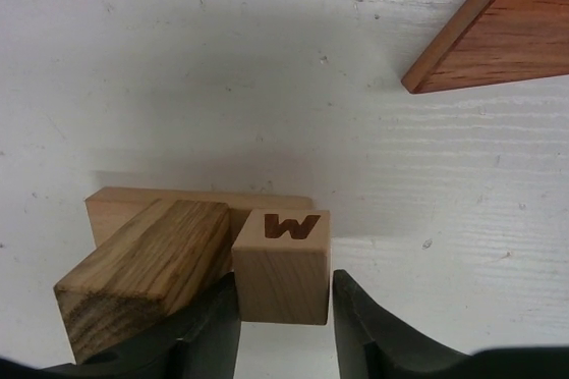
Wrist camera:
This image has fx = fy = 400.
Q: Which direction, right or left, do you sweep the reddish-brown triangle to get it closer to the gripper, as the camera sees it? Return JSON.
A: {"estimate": "left"}
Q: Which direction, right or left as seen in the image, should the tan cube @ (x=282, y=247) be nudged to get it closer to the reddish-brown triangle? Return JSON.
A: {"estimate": "right"}
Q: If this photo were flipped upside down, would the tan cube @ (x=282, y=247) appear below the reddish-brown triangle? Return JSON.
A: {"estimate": "no"}
